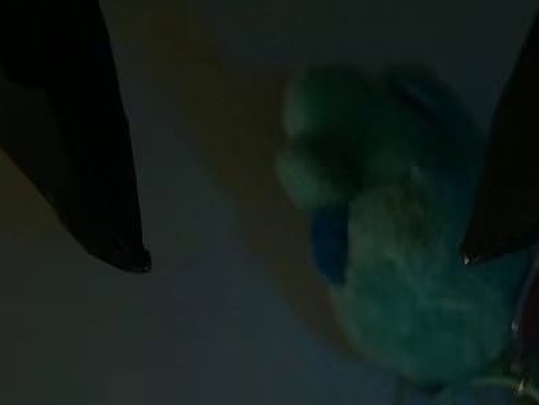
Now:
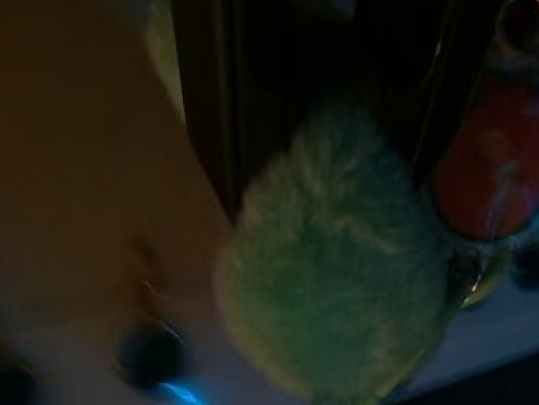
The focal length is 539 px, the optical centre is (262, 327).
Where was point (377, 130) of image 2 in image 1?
moved
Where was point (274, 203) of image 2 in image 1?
moved
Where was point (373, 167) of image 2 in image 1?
moved
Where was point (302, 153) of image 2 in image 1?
moved
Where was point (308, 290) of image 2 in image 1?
moved
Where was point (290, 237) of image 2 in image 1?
moved
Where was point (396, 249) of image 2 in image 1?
moved
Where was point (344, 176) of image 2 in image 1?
moved
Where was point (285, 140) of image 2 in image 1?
moved
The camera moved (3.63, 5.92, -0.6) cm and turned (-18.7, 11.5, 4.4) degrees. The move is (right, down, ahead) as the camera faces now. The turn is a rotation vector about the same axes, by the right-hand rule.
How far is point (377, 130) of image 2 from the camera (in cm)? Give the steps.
Same point in image 1: it moved, so can't triangulate
Estimated depth ≈ 7.1 cm
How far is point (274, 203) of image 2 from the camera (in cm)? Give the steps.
Same point in image 1: it moved, so can't triangulate
Estimated depth ≈ 7.2 cm
